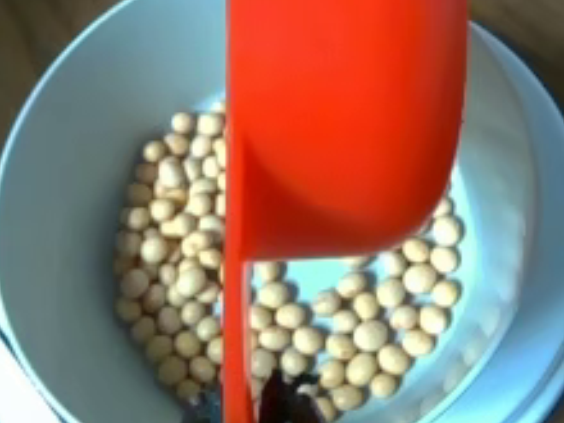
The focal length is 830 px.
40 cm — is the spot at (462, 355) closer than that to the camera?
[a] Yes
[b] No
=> [a] Yes
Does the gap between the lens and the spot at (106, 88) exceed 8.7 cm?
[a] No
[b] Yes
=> [b] Yes
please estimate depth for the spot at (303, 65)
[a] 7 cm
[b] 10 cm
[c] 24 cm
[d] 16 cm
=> [b] 10 cm
